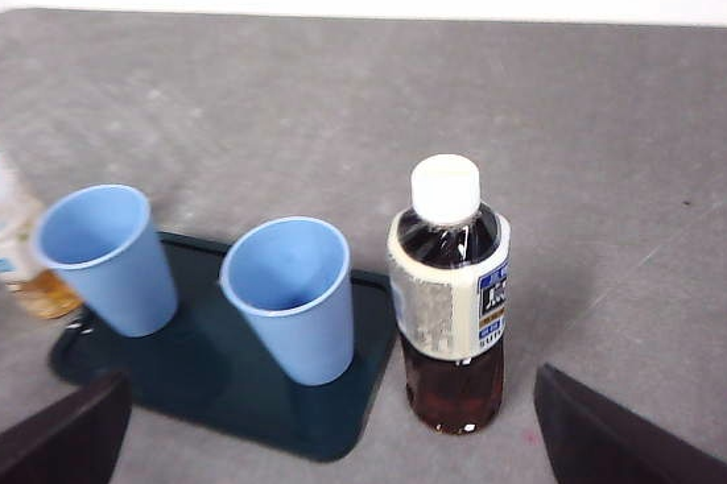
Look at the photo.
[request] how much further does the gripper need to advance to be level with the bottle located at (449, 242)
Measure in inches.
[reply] About 6.1 inches.
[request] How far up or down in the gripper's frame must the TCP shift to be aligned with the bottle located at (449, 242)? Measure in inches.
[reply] The gripper's vertical error to the bottle located at (449, 242), expressed in its own frame, is 1.1 inches down.
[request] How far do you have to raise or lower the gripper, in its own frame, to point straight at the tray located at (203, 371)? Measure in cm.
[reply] For the arm to point straight at the tray located at (203, 371), its up/down shift in the gripper frame is 18.4 centimetres down.
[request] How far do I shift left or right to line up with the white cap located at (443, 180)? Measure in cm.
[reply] Probably 4.9 centimetres to the right.
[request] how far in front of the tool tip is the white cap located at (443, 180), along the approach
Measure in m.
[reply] The white cap located at (443, 180) is 0.153 metres ahead.
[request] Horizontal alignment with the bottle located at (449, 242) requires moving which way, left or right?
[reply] For the bottle located at (449, 242), it's right.
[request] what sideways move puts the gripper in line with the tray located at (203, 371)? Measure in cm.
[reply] That's 9.9 centimetres to the left.
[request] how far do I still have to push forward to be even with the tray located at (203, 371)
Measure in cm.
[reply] 28.4 centimetres from the fingertips.
